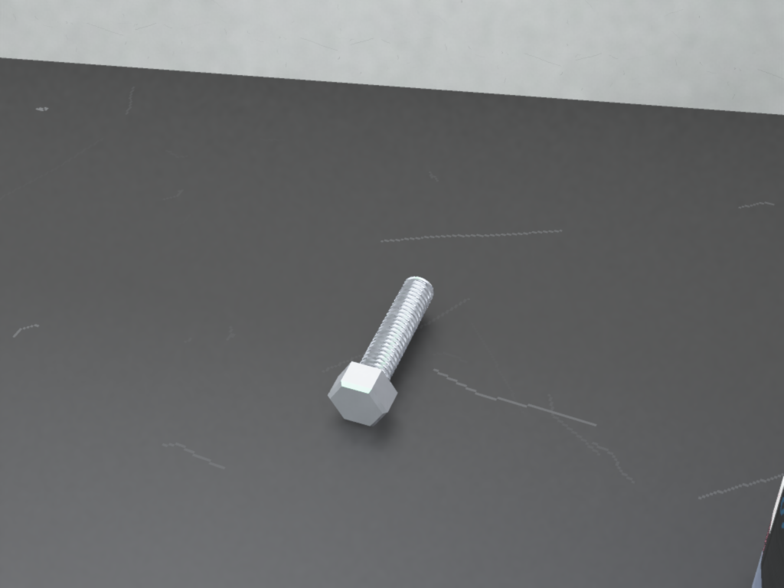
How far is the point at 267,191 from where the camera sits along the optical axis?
1.165 feet

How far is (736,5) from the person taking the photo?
354mm

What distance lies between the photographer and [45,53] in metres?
0.401

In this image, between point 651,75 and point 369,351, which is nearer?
point 369,351

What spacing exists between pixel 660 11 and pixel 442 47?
62mm

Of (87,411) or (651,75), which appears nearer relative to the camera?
(87,411)

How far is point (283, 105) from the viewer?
0.383 m

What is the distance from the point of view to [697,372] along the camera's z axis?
0.997ft

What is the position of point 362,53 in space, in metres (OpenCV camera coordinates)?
(-0.009, -0.070, 0.383)

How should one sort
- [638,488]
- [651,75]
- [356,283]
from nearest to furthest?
[638,488] → [356,283] → [651,75]

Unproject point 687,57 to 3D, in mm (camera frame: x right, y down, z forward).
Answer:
(83, -66, 367)

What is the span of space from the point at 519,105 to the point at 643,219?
0.059 m

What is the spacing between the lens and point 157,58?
15.58 inches

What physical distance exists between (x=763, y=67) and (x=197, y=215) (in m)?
0.161

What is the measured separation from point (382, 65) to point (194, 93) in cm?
5.6

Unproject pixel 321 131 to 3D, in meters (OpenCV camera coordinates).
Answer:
(-0.020, -0.046, 0.374)

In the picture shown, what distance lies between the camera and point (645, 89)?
37.6cm

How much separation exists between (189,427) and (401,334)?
52mm

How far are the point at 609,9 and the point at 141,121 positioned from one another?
13.6cm

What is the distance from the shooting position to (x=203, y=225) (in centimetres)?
34.5

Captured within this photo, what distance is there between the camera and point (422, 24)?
1.224ft

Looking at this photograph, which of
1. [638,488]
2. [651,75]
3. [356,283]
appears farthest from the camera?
[651,75]
